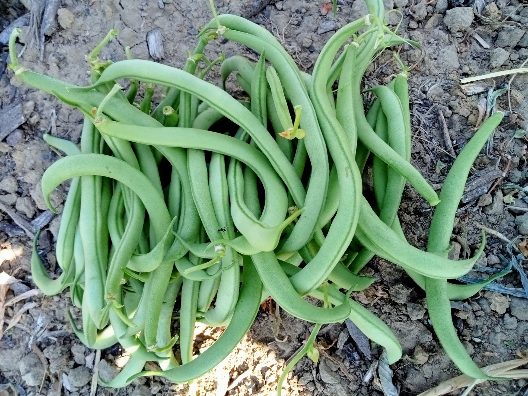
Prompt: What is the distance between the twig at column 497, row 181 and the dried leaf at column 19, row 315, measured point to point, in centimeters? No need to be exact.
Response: About 27 cm

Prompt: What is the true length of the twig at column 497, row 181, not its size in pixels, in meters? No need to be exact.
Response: About 0.03 m

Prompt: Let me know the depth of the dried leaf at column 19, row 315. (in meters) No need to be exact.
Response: About 0.26 m

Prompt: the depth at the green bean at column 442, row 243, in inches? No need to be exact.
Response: About 9 in

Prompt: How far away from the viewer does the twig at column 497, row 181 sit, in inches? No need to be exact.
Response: About 10 in

